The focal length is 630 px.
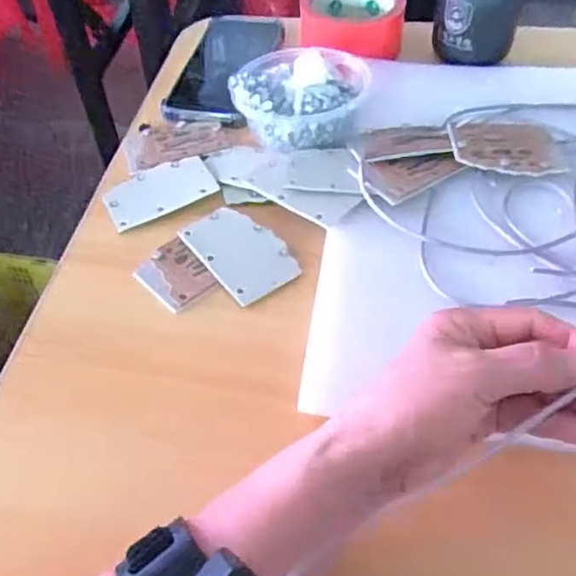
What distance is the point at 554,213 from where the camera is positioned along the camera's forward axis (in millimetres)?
455

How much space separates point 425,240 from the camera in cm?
44.4

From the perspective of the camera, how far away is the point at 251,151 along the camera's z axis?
1.701 feet

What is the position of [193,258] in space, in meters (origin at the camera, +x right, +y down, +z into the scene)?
(-0.069, -0.021, 0.453)

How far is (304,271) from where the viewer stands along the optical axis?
17.23 inches

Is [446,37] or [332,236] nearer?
[332,236]

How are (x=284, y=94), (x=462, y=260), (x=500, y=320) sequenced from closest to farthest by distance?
(x=500, y=320), (x=462, y=260), (x=284, y=94)

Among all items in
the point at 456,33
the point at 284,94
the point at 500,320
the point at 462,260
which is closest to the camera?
the point at 500,320

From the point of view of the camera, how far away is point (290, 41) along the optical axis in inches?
25.89

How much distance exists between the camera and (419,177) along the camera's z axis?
1.564 ft

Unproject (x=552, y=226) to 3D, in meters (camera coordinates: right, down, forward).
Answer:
(0.185, -0.043, 0.448)

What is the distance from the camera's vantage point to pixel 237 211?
0.472m

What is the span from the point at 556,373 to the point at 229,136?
1.157ft

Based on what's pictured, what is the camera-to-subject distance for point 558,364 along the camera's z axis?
0.932 feet

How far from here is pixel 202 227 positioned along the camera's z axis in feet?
1.532

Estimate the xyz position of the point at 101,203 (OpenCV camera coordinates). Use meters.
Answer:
(-0.147, -0.067, 0.496)

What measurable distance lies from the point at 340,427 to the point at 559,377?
0.329 feet

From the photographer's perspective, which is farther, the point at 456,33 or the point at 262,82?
the point at 456,33

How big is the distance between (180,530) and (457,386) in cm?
13.8

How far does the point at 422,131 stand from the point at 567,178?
0.115 metres

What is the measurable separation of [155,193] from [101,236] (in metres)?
0.059

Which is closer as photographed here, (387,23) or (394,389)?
(394,389)

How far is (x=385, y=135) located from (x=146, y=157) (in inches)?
7.79
